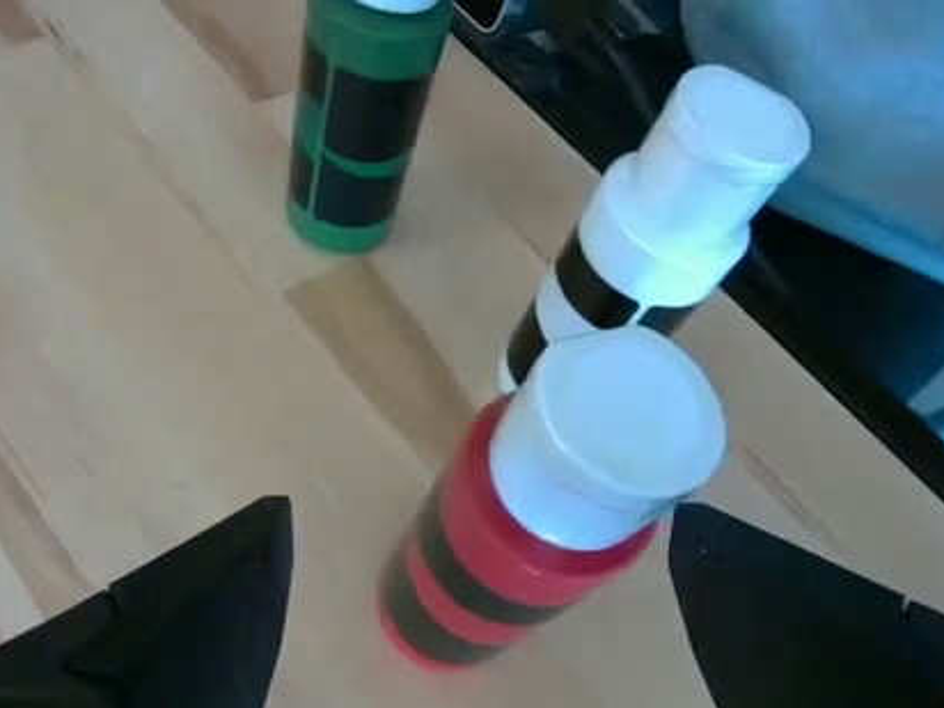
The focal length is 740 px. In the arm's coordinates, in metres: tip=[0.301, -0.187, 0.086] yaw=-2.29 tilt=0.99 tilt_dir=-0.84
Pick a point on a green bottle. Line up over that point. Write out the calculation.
Green bottle: at (363, 115)
Where the gripper would land: (490, 547)
Offset right in the image ≈ -0.024 m
Offset up in the image ≈ 0.119 m
Image right, in the arm's axes = (cos(yaw), sin(yaw)) = (cos(-2.29), sin(-2.29)) = (-0.659, -0.752)
Image up, in the arm's axes = (-sin(yaw), cos(yaw)) = (0.752, -0.659)
Move = offset right × image right + offset up × image up = -0.024 × (-0.659, -0.752) + 0.119 × (0.752, -0.659) = (0.105, -0.060) m
Goal = tip + move = (0.301, -0.187) + (0.105, -0.060) = (0.406, -0.247) m
Length of the move = √(0.105² + (-0.060)²) = 0.121 m
Lined up before moving (within 0.02 m)? 0.121 ≥ 0.02, so no
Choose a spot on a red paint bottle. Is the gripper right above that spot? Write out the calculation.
Red paint bottle: at (544, 516)
Where the gripper would land: (490, 547)
Offset right in the image ≈ 0.005 m
Offset up in the image ≈ 0.002 m
Image right, in the arm's axes = (cos(yaw), sin(yaw)) = (cos(-2.29), sin(-2.29)) = (-0.659, -0.752)
Image up, in the arm's axes = (-sin(yaw), cos(yaw)) = (0.752, -0.659)
Move = offset right × image right + offset up × image up = 0.005 × (-0.659, -0.752) + 0.002 × (0.752, -0.659) = (-0.002, -0.005) m
Goal = tip + move = (0.301, -0.187) + (-0.002, -0.005) = (0.299, -0.192) m
Length of the move = √((-0.002)² + (-0.005)²) = 0.005 m
Lined up (within 0.02 m)? 0.005 < 0.02, so yes
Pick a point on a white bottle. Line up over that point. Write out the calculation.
White bottle: at (658, 218)
Where the gripper would land: (490, 547)
Offset right in the image ≈ 0.035 m
Offset up in the image ≈ 0.069 m
Image right, in the arm's axes = (cos(yaw), sin(yaw)) = (cos(-2.29), sin(-2.29)) = (-0.659, -0.752)
Image up, in the arm's axes = (-sin(yaw), cos(yaw)) = (0.752, -0.659)
Move = offset right × image right + offset up × image up = 0.035 × (-0.659, -0.752) + 0.069 × (0.752, -0.659) = (0.029, -0.072) m
Goal = tip + move = (0.301, -0.187) + (0.029, -0.072) = (0.330, -0.259) m
Length of the move = √(0.029² + (-0.072)²) = 0.078 m
Lined up before moving (within 0.02 m)? 0.078 ≥ 0.02, so no
